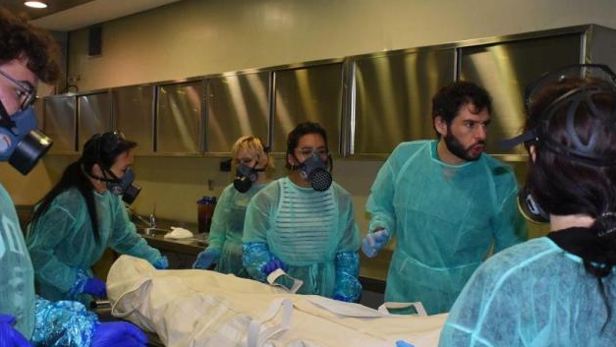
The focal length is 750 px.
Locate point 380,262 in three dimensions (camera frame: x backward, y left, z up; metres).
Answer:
(-5.27, -0.51, -0.63)

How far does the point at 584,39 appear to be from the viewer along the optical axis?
12.1ft

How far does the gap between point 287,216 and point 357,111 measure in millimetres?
1339

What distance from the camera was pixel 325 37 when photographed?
5.65m

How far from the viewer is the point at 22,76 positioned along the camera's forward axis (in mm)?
1790

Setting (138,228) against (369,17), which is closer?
(369,17)

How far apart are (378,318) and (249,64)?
3989 mm

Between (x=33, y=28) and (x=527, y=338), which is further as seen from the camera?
(x=33, y=28)

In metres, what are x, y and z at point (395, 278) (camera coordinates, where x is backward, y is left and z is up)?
(-3.52, -0.41, -0.49)

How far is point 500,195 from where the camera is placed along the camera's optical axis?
3331 millimetres

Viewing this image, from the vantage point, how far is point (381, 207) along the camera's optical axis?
143 inches

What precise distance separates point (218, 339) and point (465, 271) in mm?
1239

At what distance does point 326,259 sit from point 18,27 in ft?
7.85

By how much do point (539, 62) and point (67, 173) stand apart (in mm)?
2502

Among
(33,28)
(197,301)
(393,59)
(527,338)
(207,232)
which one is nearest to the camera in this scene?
(527,338)

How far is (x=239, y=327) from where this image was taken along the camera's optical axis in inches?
101

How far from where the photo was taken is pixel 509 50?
4055 millimetres

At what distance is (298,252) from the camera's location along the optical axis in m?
3.84

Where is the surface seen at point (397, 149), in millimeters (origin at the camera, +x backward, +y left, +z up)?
(-3614, -431, 113)

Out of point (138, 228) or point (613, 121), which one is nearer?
point (613, 121)

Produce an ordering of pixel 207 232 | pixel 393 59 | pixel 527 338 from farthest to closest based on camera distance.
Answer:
pixel 207 232, pixel 393 59, pixel 527 338

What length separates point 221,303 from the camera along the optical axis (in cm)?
279

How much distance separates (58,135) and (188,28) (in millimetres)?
2188
